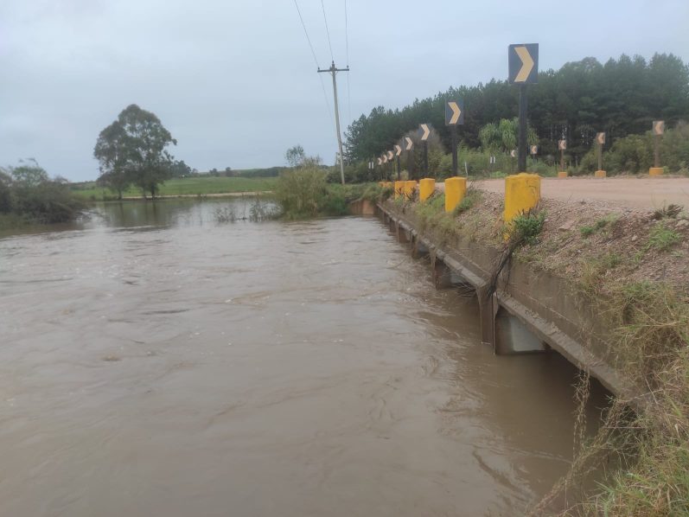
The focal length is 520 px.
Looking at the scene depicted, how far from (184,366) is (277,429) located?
184cm

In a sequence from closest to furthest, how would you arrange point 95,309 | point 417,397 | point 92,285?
point 417,397
point 95,309
point 92,285

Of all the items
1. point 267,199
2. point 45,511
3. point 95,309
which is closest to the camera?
point 45,511

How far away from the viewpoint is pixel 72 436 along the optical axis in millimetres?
4084

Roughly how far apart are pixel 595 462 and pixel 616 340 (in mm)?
789

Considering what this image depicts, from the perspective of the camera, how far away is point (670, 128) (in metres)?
35.4

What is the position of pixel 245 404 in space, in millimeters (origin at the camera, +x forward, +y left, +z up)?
(4516, 857, -1256)

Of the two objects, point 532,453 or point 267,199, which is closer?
point 532,453

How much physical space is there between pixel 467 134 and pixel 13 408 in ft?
135

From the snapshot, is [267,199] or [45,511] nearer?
[45,511]

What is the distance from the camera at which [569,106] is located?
39705 mm

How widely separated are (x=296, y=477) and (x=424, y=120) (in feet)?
144

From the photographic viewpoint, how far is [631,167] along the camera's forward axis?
19.6 meters

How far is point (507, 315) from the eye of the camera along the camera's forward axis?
5233 mm

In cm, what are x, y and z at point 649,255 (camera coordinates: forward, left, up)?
(335, -195, 2)

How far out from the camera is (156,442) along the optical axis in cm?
393

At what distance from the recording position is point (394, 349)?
18.7 ft

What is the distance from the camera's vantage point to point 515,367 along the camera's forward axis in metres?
4.94

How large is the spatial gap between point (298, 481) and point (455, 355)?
100 inches

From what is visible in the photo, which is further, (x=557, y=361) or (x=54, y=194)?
(x=54, y=194)

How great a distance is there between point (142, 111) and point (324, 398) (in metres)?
61.2

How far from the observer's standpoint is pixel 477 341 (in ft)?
19.1

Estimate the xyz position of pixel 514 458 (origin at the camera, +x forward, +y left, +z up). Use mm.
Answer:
(3513, -1143, -1343)
